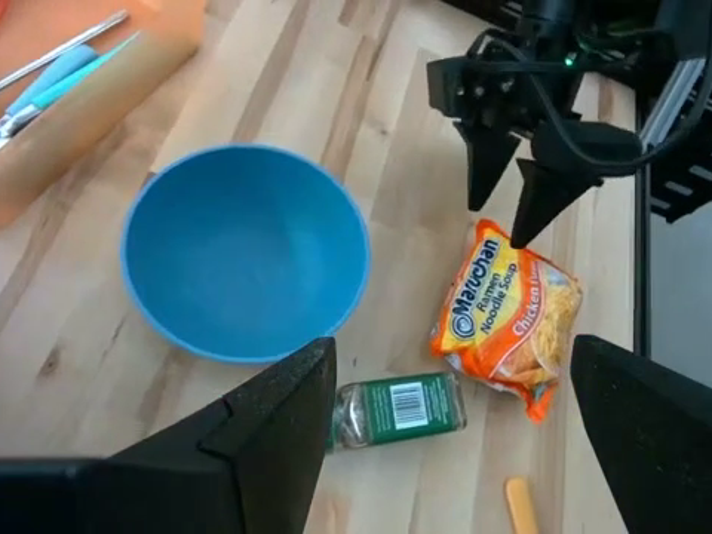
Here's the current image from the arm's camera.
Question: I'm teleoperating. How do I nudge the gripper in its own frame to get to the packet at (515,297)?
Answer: 7.2 centimeters right / 9.6 centimeters down / 26.0 centimeters forward.

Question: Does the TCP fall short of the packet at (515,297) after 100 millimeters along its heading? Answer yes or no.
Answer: Yes.

